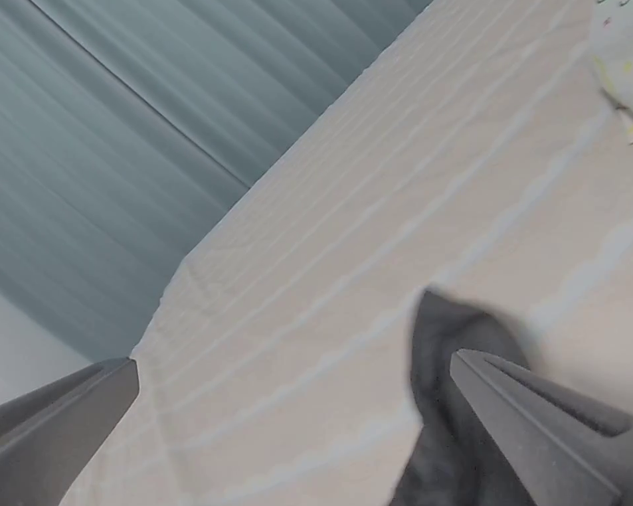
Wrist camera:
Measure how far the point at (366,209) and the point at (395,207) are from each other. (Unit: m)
0.050 m
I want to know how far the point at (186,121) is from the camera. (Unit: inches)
49.3 in
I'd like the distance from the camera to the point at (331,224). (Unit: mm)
443 mm
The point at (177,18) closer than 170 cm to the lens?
yes
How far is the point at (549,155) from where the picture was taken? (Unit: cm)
21.8 cm
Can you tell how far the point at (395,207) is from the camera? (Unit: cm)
34.8 cm
